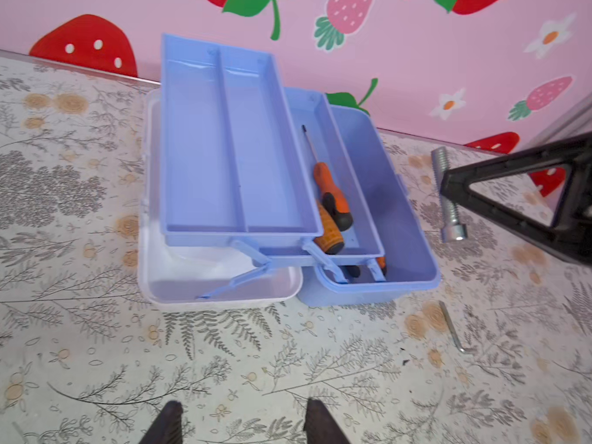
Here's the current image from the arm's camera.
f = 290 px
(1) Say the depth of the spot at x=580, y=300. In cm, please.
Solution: The spot at x=580, y=300 sits about 55.5 cm away.
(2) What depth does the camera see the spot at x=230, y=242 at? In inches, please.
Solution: The camera is 8.4 in from the spot at x=230, y=242.
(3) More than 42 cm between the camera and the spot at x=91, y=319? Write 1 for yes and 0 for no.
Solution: 0
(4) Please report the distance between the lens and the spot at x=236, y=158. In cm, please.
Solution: Roughly 25.0 cm from the viewpoint.
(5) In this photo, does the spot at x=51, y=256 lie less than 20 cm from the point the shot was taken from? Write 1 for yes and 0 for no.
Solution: 0
